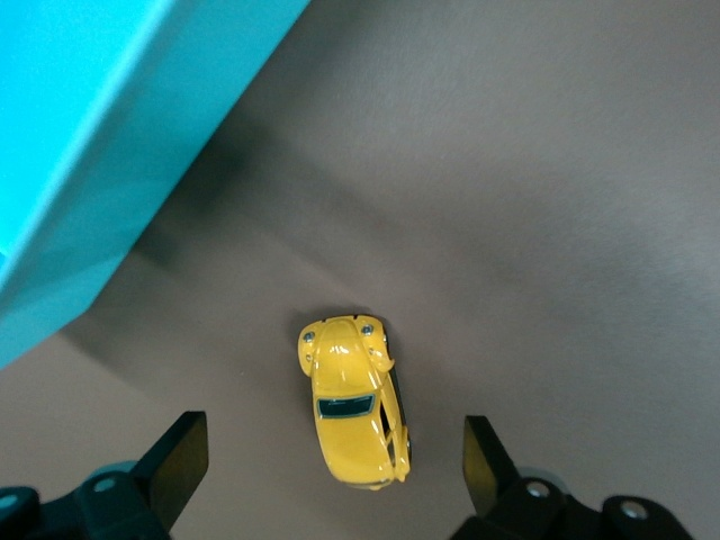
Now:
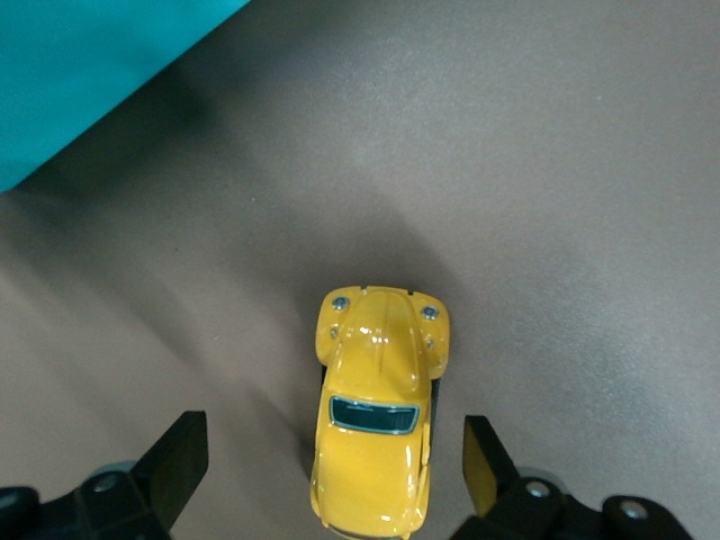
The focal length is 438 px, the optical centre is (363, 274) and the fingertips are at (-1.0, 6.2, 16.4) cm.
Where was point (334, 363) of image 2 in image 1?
[315, 377]
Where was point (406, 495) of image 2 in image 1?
[383, 452]
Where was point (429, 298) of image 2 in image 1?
[367, 318]
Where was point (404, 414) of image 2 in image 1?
[365, 401]
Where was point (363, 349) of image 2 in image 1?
[330, 363]
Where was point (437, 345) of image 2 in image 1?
[377, 350]
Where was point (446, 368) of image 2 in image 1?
[390, 361]
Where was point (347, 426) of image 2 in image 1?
[331, 417]
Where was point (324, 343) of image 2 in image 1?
[306, 365]
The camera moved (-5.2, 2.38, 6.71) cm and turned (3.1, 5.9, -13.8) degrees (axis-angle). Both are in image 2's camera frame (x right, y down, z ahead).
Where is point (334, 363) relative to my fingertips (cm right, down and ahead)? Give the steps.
In image 1: (315, 377)
Lens distortion: small
With the camera's turn undone = (315, 377) rotated by (-3.1, -5.9, 13.8) degrees = (241, 384)
Disparity in x = 241 − 334 = -93 px
Pixels from centre = 241 − 363 = -122 px
Depth = (focal length × move right − pixels from centre × move ahead) ÷ disparity = (438 × (-5.2) − (-122) × 6.71) ÷ (-93) = (-2277.6 − (-818.62)) ÷ (-93) = -1458.98 ÷ (-93) = 15.7 cm
Right of the camera = (x − centre x) × depth ÷ focal length = (334 − 363) × 15.7 ÷ 438 = -1.0 cm
Down from the camera = (y − centre y) × depth ÷ focal length = (363 − 274) × 15.7 ÷ 438 = 3.2 cm
From the fingertips = (right, down, depth) − fingertips = (-1.0, 3.2, 15.7) − (-1.0, 6.2, 16.4) = (0.0, -3.0, -0.7) cm
Between the fingers? no
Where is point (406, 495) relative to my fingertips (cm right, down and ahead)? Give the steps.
In image 1: (383, 452)
Lens distortion: small
With the camera's turn undone = (383, 452) rotated by (-3.1, -5.9, 13.8) degrees = (291, 475)
Disparity in x = 291 − 406 = -115 px
Pixels from centre = 291 − 363 = -72 px
Depth = (focal length × move right − pixels from centre × move ahead) ÷ disparity = (438 × (-5.2) − (-72) × 6.71) ÷ (-115) = (-2277.6 − (-483.12)) ÷ (-115) = -1794.48 ÷ (-115) = 15.6 cm
Right of the camera = (x − centre x) × depth ÷ focal length = (406 − 363) × 15.6 ÷ 438 = 1.5 cm
Down from the camera = (y − centre y) × depth ÷ focal length = (495 − 274) × 15.6 ÷ 438 = 7.9 cm
From the fingertips = (right, down, depth) − fingertips = (1.5, 7.9, 15.6) − (-1.0, 6.2, 16.4) = (2.5, 1.7, -0.8) cm
Between the fingers? maybe
